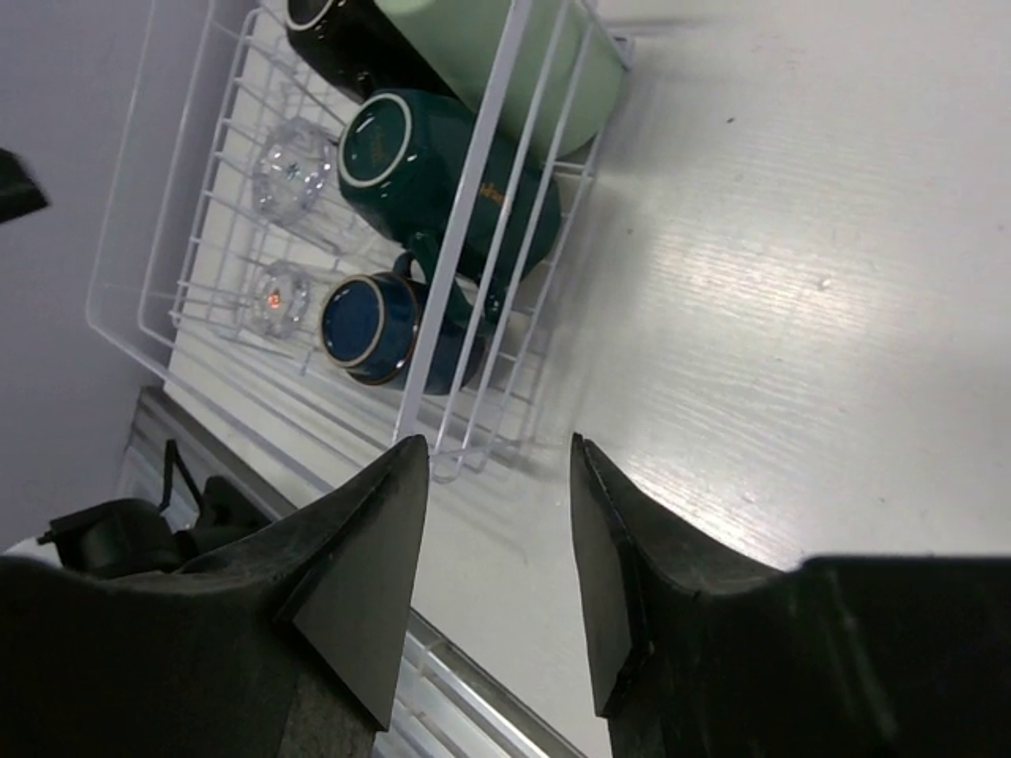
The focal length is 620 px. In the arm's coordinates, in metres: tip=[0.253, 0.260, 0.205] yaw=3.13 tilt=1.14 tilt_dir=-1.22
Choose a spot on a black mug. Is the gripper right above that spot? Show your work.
Black mug: pixel (345, 38)
Where the gripper would land: (754, 456)
Gap right in the picture ≈ -0.171 m
Gap up in the picture ≈ 0.227 m
Picture right, in the arm's axes = (cos(yaw), sin(yaw)) = (cos(3.13), sin(3.13)) = (-1.000, 0.012)
Picture up, in the arm's axes = (-sin(yaw), cos(yaw)) = (-0.012, -1.000)
Move = gap right × picture right + gap up × picture up = -0.171 × (-1.000, 0.012) + 0.227 × (-0.012, -1.000) = (0.168, -0.229) m
Goal = tip + move = (0.253, 0.260) + (0.168, -0.229) = (0.421, 0.031) m
Length of the move = √(0.168² + (-0.229)²) = 0.284 m
Lined up (within 0.02 m)? 0.284 ≥ 0.02, so no
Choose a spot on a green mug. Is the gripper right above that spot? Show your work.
Green mug: pixel (405, 142)
Where the gripper would land: (754, 456)
Gap right in the picture ≈ -0.111 m
Gap up in the picture ≈ 0.143 m
Picture right, in the arm's axes = (cos(yaw), sin(yaw)) = (cos(3.13), sin(3.13)) = (-1.000, 0.012)
Picture up, in the arm's axes = (-sin(yaw), cos(yaw)) = (-0.012, -1.000)
Move = gap right × picture right + gap up × picture up = -0.111 × (-1.000, 0.012) + 0.143 × (-0.012, -1.000) = (0.109, -0.144) m
Goal = tip + move = (0.253, 0.260) + (0.109, -0.144) = (0.362, 0.116) m
Length of the move = √(0.109² + (-0.144)²) = 0.181 m
Lined up (within 0.02 m)? 0.181 ≥ 0.02, so no
